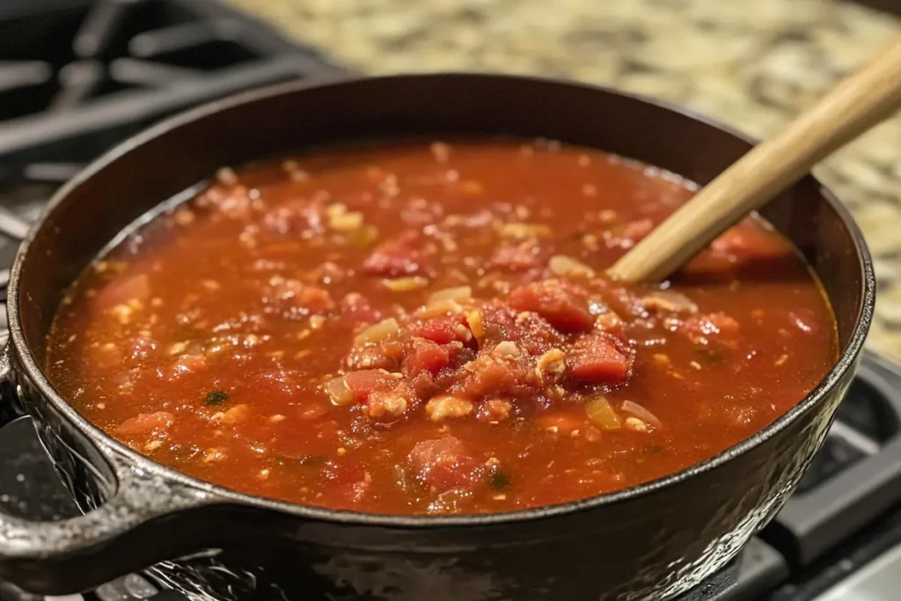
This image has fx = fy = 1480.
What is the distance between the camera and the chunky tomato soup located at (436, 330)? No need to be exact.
about 47 cm
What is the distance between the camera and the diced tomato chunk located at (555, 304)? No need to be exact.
about 48 cm
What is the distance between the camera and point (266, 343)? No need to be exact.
about 49 cm
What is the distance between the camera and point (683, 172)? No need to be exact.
about 59 cm
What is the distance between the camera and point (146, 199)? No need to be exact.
about 57 cm
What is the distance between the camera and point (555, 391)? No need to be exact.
about 46 cm
